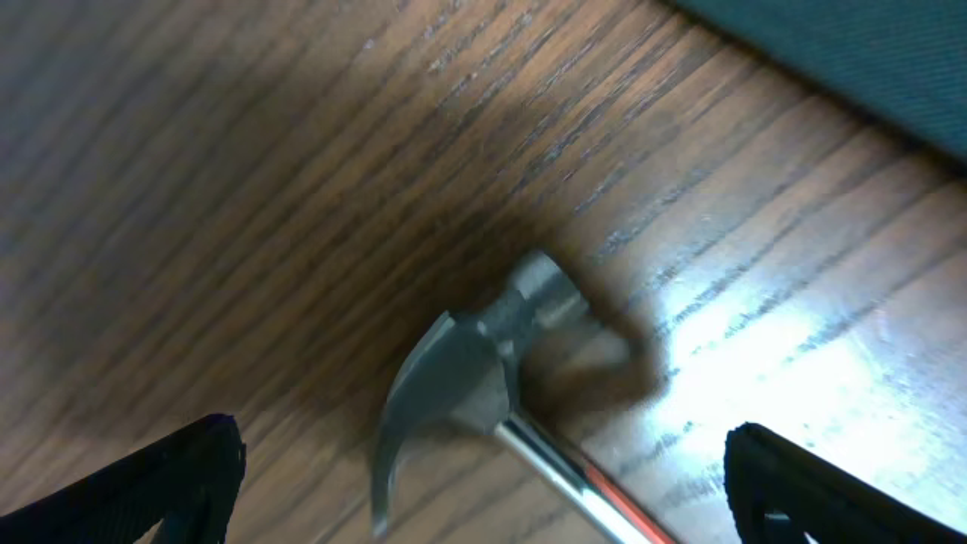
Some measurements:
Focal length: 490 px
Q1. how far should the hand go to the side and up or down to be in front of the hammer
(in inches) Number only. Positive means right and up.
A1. -0.2, 0.3

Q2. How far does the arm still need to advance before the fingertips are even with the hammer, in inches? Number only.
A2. 0.4

